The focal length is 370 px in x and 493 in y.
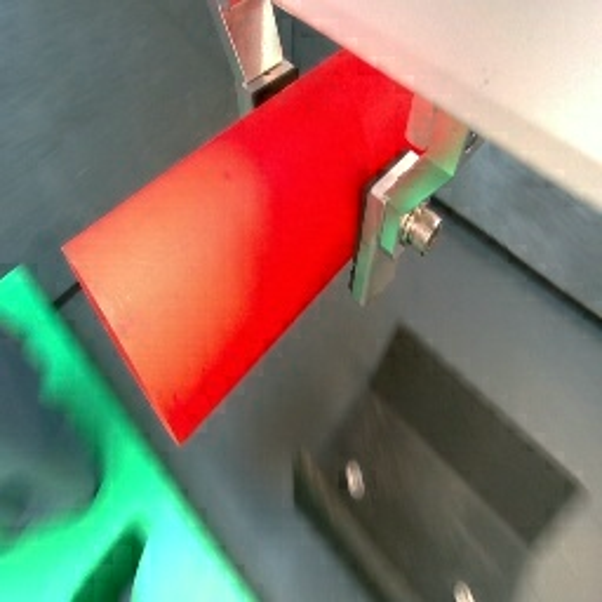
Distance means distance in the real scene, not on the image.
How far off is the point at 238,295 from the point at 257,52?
0.082 m

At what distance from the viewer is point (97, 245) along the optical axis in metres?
0.096

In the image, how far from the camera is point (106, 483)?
0.606 ft

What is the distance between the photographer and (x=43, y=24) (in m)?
0.264

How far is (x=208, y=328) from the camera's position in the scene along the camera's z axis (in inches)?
3.98

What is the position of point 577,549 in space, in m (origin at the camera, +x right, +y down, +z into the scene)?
(0.168, 0.109, 0.217)

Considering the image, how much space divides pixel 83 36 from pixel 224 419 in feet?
0.794

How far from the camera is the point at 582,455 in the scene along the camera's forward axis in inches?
9.44

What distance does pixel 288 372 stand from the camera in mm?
264

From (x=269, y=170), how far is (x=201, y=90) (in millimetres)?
257

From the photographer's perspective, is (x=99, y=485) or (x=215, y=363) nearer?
(x=215, y=363)

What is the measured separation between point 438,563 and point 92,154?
322mm

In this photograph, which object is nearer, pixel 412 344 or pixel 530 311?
pixel 412 344

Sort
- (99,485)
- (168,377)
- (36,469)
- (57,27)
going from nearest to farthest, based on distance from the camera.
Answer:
(168,377), (36,469), (99,485), (57,27)

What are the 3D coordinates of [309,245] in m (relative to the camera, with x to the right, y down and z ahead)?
(0.005, -0.014, 0.118)

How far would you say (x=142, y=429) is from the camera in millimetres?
247

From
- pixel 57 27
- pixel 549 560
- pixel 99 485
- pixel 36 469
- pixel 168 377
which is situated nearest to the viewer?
pixel 168 377

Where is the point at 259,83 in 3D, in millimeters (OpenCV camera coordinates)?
(-14, -67, 148)

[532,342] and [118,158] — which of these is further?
[118,158]

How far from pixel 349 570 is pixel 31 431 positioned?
16.7 centimetres

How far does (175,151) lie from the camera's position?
1.055 feet

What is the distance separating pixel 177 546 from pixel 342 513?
3.08 inches

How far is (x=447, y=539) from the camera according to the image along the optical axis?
8.36 inches
